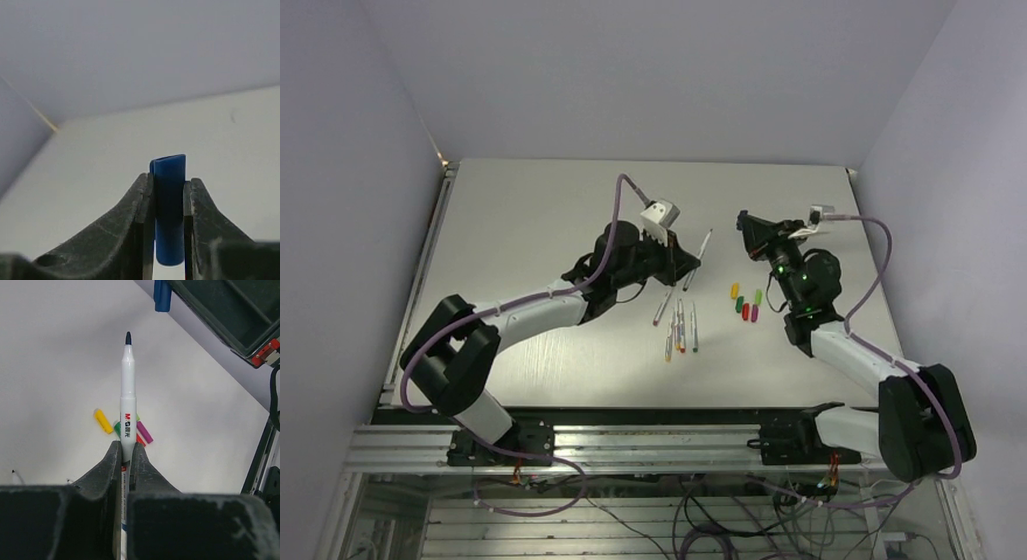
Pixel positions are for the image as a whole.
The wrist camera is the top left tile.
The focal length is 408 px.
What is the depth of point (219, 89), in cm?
68.2
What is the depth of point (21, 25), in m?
0.749
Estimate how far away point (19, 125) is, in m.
0.926
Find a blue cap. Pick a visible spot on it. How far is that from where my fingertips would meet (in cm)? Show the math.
Where the fingertips would meet: at (180, 182), depth ≈ 14.9 cm
Blue cap: at (169, 168), depth ≈ 14.6 cm
Ahead = object depth − fingertip depth = 14.6 − 14.9 = -0.3 cm
Right of the fingertips ≈ -0.4 cm
Down from the fingertips ≈ -0.6 cm
Straight-line distance = √(ahead² + right² + down²) = √((-0.3)² + (-0.4)² + (-0.6)²) = 0.8 cm
